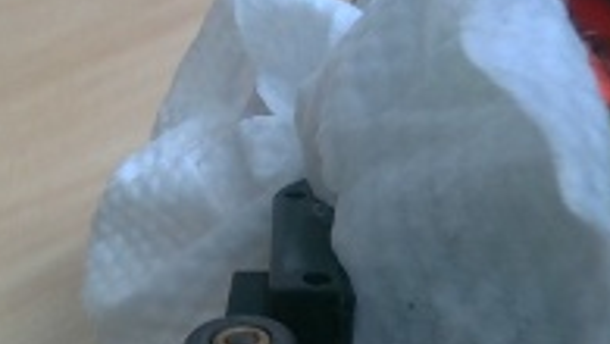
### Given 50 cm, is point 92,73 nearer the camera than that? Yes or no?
Yes

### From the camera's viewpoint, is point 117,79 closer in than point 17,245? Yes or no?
No

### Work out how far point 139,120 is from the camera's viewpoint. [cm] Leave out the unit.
22.3

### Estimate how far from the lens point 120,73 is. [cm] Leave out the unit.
23.6

